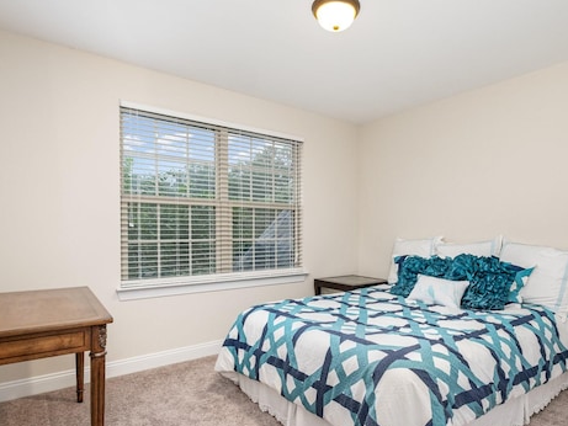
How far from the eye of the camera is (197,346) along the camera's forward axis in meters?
3.36

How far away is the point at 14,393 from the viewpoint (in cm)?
261

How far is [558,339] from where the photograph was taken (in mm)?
2307

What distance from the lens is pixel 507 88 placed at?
3122mm

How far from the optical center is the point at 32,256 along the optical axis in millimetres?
2711

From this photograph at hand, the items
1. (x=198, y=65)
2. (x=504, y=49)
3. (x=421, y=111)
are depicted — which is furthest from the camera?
(x=421, y=111)

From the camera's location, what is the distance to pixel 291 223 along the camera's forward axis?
4067 mm

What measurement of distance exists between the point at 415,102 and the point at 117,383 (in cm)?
359

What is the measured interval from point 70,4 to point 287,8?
125 centimetres

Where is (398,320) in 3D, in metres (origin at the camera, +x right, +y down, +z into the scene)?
(0.70, 0.66, 2.24)

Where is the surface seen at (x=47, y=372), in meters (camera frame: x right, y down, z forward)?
(-1.62, 1.11, 2.74)

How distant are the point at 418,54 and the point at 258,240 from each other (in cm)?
220

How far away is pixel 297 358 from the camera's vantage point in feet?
6.54

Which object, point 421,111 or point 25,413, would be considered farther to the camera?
point 421,111

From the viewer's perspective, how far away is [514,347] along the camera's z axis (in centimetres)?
198

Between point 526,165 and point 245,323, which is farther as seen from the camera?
point 526,165

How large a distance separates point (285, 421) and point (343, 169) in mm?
2950

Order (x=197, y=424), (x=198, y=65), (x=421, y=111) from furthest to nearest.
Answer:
1. (x=421, y=111)
2. (x=198, y=65)
3. (x=197, y=424)

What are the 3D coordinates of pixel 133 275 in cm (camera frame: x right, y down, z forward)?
(-119, 50, 314)

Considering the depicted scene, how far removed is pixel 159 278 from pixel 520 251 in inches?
115

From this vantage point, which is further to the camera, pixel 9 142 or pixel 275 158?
pixel 275 158

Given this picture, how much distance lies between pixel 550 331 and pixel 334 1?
238cm

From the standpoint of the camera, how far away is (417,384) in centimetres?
149
